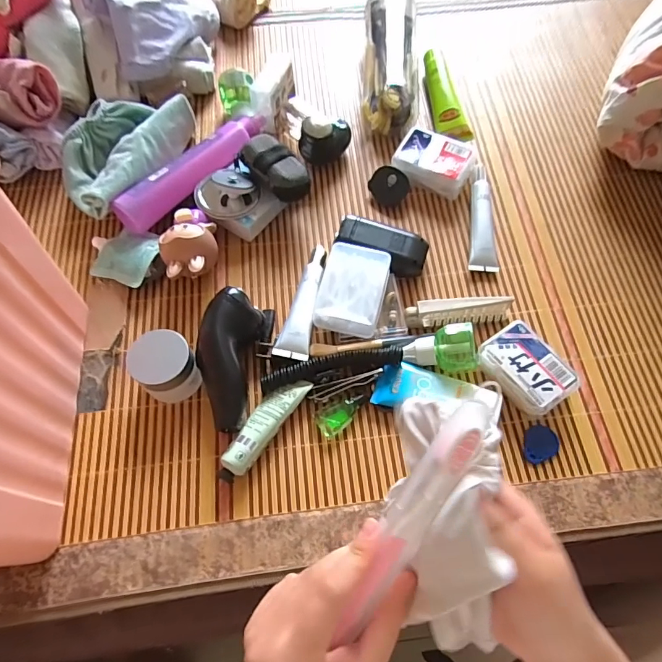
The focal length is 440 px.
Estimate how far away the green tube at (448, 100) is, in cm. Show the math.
Edge pixels: (430, 48), (466, 141)
Physical size ≈ 12.8 cm
Size in pixels = √((466 - 430)² + (141 - 48)²) = 100 px
Distance = focal length × physical size / size in pixels = 440 × 12.8 / 100 = 56.3 cm
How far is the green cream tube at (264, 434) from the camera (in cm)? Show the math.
Edge pixels: (303, 381), (227, 479)
Physical size ≈ 10.9 cm
Size in pixels = √((303 - 227)² + (479 - 381)²) = 124 px
Distance = focal length × physical size / size in pixels = 440 × 10.9 / 124 = 38.7 cm
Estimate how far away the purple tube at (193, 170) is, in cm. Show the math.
Edge pixels: (121, 225), (257, 115)
Physical size ≈ 19.3 cm
Size in pixels = √((257 - 121)² + (225 - 115)²) = 175 px
Distance = focal length × physical size / size in pixels = 440 × 19.3 / 175 = 48.5 cm
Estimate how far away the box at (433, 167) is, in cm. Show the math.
Edge pixels: (399, 145), (471, 176)
Physical size ≈ 9.3 cm
Size in pixels = √((471 - 399)² + (176 - 145)²) = 78 px
Distance = focal length × physical size / size in pixels = 440 × 9.3 / 78 = 52.5 cm
